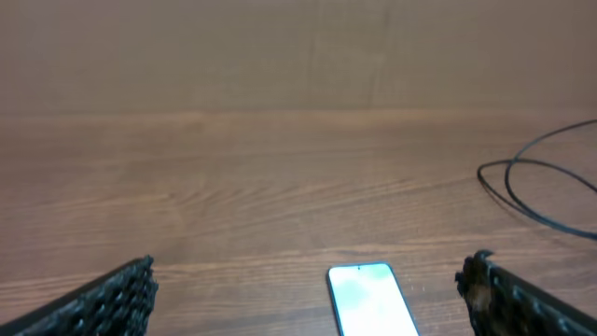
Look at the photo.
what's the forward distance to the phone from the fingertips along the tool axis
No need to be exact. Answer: roughly 14 cm
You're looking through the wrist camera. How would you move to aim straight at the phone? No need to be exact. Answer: right 7 cm and down 19 cm
